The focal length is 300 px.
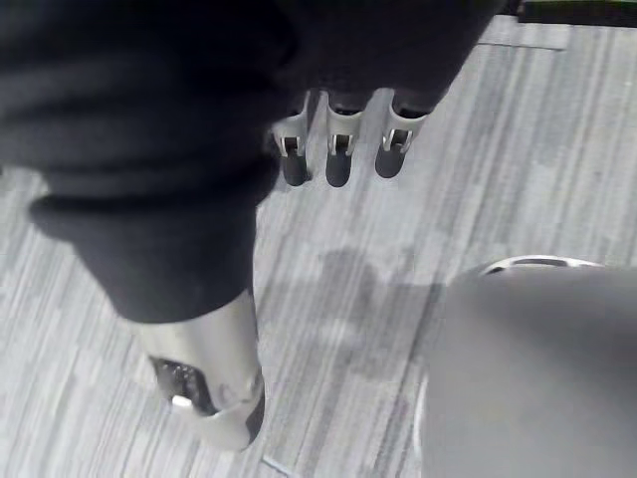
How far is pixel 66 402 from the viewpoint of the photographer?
2.443 ft

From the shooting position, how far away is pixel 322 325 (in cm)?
60.4

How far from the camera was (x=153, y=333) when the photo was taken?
0.06m

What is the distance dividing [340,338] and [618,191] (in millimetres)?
559

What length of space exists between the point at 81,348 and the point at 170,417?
0.31 meters

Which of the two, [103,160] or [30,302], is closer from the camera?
[103,160]

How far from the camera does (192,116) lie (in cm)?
5.5

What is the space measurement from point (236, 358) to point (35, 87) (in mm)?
70

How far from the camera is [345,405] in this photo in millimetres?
578

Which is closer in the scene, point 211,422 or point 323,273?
point 211,422

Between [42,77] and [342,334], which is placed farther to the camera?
[342,334]

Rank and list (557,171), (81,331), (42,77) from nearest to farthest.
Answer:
1. (42,77)
2. (557,171)
3. (81,331)

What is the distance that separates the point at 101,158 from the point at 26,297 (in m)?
1.05

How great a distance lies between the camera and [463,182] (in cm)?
57.5

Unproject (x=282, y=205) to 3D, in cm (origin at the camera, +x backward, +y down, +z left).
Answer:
(-65.6, -9.8, 6.2)

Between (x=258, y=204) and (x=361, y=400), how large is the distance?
0.60 metres

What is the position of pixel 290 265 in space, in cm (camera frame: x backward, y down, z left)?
(-63.6, 3.2, 4.3)

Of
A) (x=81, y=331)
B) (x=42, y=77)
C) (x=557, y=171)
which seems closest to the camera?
(x=42, y=77)

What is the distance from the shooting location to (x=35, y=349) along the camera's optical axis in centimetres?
78.4

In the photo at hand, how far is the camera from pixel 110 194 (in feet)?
0.20

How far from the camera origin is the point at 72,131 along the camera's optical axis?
0.06 metres

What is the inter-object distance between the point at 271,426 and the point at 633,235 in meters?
0.74

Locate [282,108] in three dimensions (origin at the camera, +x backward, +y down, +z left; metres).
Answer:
(-0.060, -0.029, 0.006)
